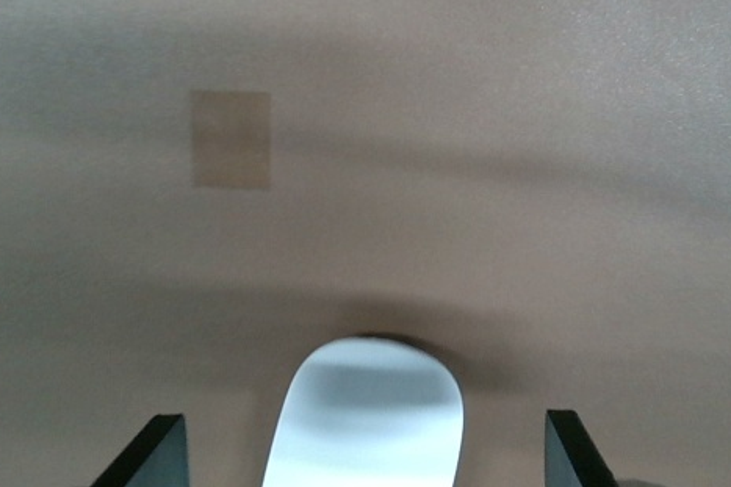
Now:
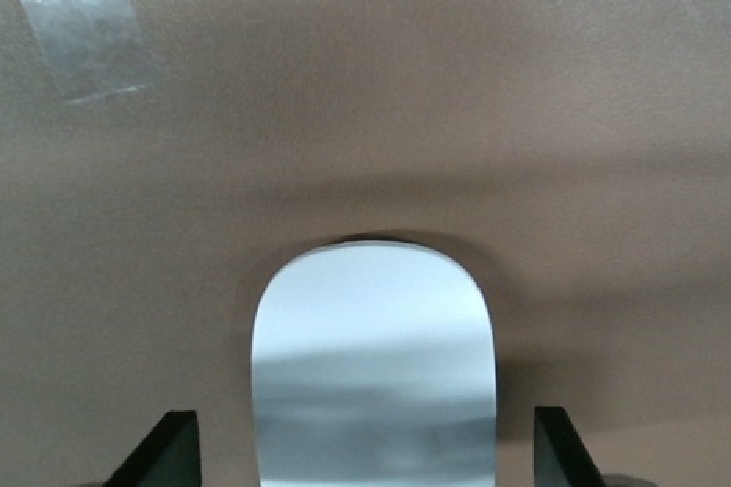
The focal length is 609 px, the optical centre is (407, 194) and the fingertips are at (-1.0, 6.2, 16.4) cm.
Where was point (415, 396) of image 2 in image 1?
[394, 459]
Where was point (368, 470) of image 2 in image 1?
out of view
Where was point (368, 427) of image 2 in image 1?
[353, 479]
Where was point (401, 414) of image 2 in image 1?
[381, 470]
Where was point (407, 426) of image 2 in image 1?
[383, 483]
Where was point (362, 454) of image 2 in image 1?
out of view
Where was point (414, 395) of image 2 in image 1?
[394, 457]
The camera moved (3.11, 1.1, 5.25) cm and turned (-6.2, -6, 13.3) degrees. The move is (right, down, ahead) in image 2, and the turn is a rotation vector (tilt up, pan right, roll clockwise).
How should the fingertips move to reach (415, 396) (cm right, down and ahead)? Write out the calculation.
Same point in image 1: (394, 459)
Lens distortion: small
Corrected for the turn = (394, 459) rotated by (6.2, 6, -13.3) degrees = (509, 375)
Parallax in x = 509 − 415 = 94 px
Pixels from centre = 509 − 407 = 102 px
Depth = (focal length × move right − pixels from centre × move ahead) ÷ parallax = (609 × 3.11 − 102 × 5.25) ÷ 94 = (1893.99 − 535.5) ÷ 94 = 1358.49 ÷ 94 = 14.5 cm
Right of the camera = (x − centre x) × depth ÷ focal length = (415 − 407) × 14.5 ÷ 609 = 0.2 cm
Down from the camera = (y − centre y) × depth ÷ focal length = (396 − 194) × 14.5 ÷ 609 = 4.8 cm
From the fingertips = (right, down, depth) − fingertips = (0.2, 4.8, 14.5) − (-1.0, 6.2, 16.4) = (1.2, -1.4, -1.9) cm
If I closed now, would that point be between the fingertips? maybe
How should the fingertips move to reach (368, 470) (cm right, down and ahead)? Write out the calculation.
Same point in image 1: out of view, so can't triangulate
Depth by eye ≈ 14.9 cm
Right of the camera = (x − centre x) × depth ÷ focal length = (368 − 407) × 14.9 ÷ 609 = -1.0 cm
Down from the camera = (y − centre y) × depth ÷ focal length = (470 − 194) × 14.9 ÷ 609 = 6.8 cm
From the fingertips = (right, down, depth) − fingertips = (-1.0, 6.8, 14.9) − (-1.0, 6.2, 16.4) = (0.0, 0.6, -1.5) cm
If I closed now, would that point be between the fingertips? yes
